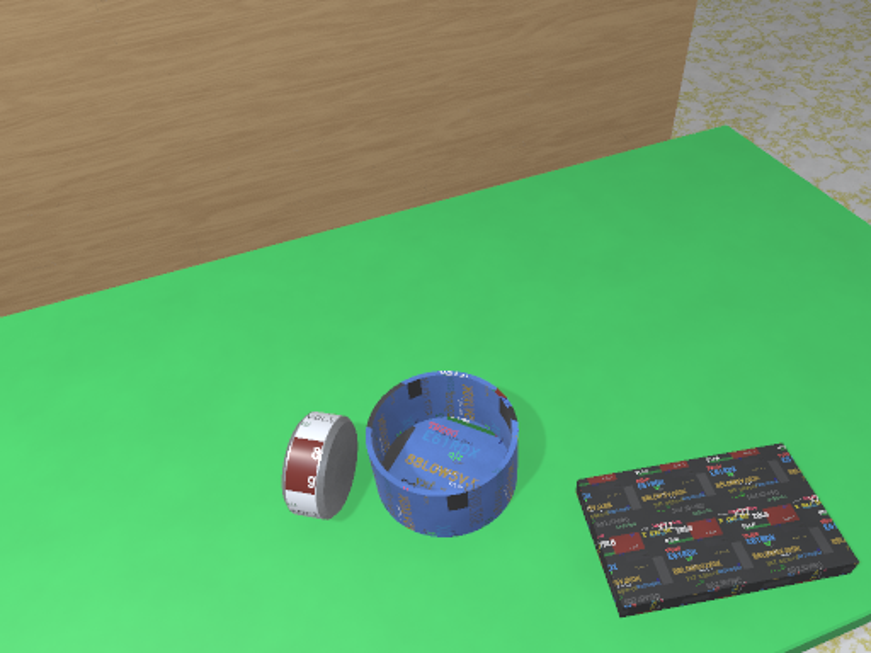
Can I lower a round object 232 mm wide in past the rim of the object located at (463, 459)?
no

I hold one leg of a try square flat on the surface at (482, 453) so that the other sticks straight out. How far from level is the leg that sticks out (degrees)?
90

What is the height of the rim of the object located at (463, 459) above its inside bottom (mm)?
60

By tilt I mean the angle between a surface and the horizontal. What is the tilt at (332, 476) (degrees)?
89

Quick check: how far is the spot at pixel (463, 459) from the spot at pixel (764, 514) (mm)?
244

